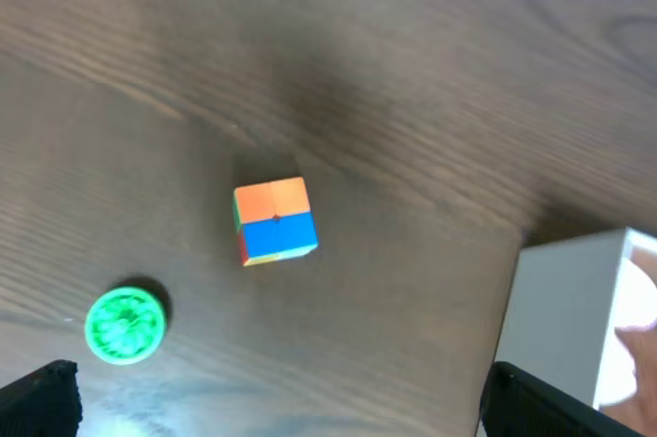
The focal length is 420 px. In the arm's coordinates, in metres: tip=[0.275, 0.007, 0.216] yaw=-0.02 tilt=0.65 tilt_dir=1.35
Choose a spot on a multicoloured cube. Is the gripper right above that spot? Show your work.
Multicoloured cube: pixel (273, 216)
Going straight down, the gripper lands at: (225, 333)
Gap right in the picture ≈ 0.027 m
Gap up in the picture ≈ 0.080 m
Picture right, in the arm's axes = (cos(yaw), sin(yaw)) = (cos(-0.02), sin(-0.02)) = (1.000, -0.020)
Picture up, in the arm's axes = (-sin(yaw), cos(yaw)) = (0.020, 1.000)
Move = gap right × picture right + gap up × picture up = 0.027 × (1.000, -0.020) + 0.080 × (0.020, 1.000) = (0.029, 0.079) m
New position = tip + move = (0.275, 0.007) + (0.029, 0.079) = (0.304, 0.086) m
Length of the move = √(0.029² + 0.079²) = 0.084 m
Lined up (within 0.02 m)? 0.084 ≥ 0.02, so no
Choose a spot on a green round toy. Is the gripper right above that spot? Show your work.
Green round toy: pixel (125, 317)
Going straight down, the gripper lands at: (225, 333)
Gap right in the picture ≈ -0.069 m
Gap up in the picture ≈ 0.011 m
Picture right, in the arm's axes = (cos(yaw), sin(yaw)) = (cos(-0.02), sin(-0.02)) = (1.000, -0.020)
Picture up, in the arm's axes = (-sin(yaw), cos(yaw)) = (0.020, 1.000)
Move = gap right × picture right + gap up × picture up = -0.069 × (1.000, -0.020) + 0.011 × (0.020, 1.000) = (-0.069, 0.012) m
New position = tip + move = (0.275, 0.007) + (-0.069, 0.012) = (0.206, 0.019) m
Length of the move = √((-0.069)² + 0.012²) = 0.070 m
Lined up (within 0.02 m)? 0.070 ≥ 0.02, so no
